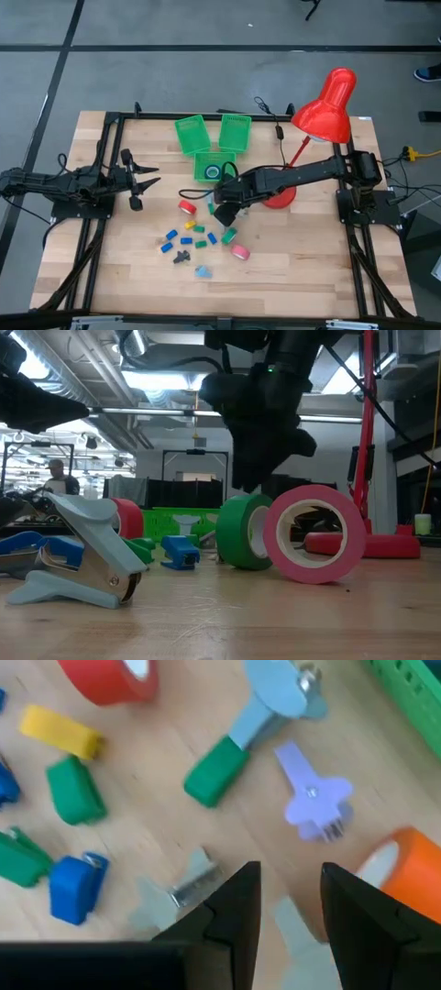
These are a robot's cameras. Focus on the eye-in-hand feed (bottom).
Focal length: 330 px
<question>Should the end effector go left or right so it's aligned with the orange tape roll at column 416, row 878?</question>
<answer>Right, I think.</answer>
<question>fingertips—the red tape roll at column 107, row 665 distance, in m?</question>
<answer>Distance is 0.125 meters.</answer>
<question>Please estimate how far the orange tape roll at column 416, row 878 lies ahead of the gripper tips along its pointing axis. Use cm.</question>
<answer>About 1.4 centimeters, forward only.</answer>
